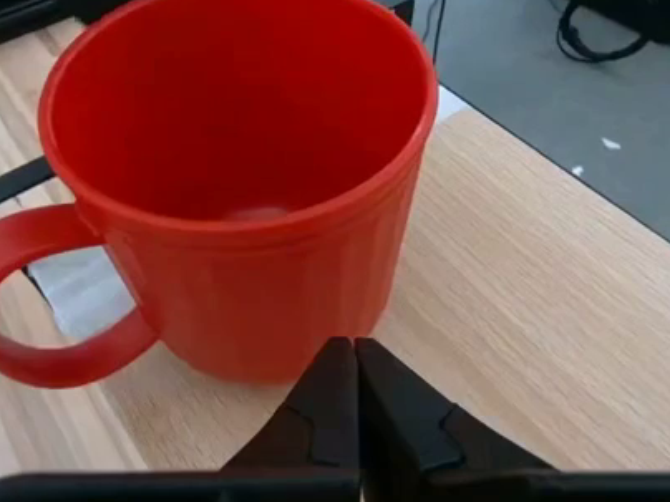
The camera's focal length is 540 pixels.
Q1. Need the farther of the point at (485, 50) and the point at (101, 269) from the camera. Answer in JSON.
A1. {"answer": "point at (485, 50)"}

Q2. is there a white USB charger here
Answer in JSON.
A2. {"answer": false}

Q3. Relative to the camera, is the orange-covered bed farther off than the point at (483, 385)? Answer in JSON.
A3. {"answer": null}

